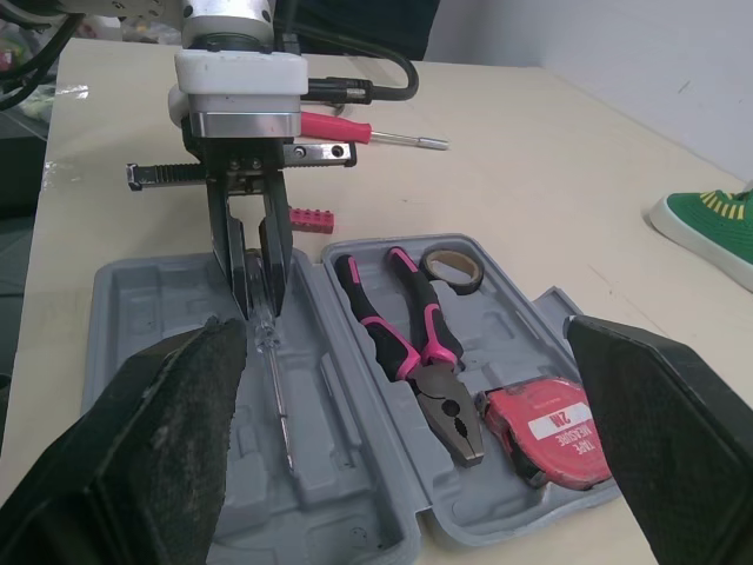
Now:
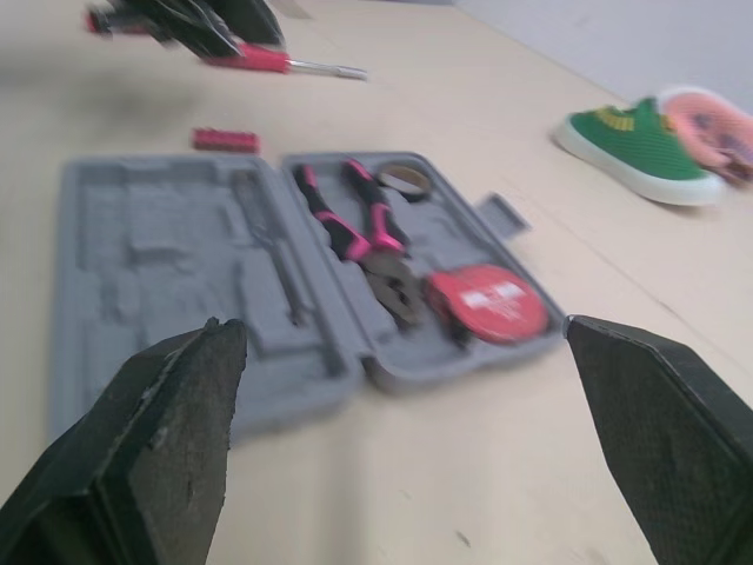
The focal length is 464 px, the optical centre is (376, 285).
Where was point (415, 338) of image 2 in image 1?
[477, 482]
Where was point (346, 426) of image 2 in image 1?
out of view
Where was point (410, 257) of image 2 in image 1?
[464, 369]
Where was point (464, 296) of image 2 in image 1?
[528, 421]
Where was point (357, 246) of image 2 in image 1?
[405, 360]
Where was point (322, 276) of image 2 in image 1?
[367, 400]
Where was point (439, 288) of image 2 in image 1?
[500, 413]
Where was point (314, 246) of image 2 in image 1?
[359, 360]
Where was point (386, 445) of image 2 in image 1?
out of view
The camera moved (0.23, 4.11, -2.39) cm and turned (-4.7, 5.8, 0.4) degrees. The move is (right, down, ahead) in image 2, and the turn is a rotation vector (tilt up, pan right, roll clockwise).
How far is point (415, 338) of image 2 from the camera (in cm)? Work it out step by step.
Match in image 1: (477, 482)
Lens distortion: small
With the camera's turn undone = (477, 482) rotated by (4.7, -5.8, -0.4) degrees = (428, 435)
Disparity in y = 435 - 338 = 97 px
Pixels from centre = 435 - 285 = 150 px
Depth = (focal length * move down - pixels from centre * move ahead) / disparity = (464 * 4.11 - 150 * (-2.39)) / 97 = (1907.04 - (-358.5)) / 97 = 2265.54 / 97 = 23.4 cm
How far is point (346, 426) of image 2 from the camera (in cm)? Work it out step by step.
Match in image 1: out of view, so can't triangulate
Depth by eye ~ 20.1 cm
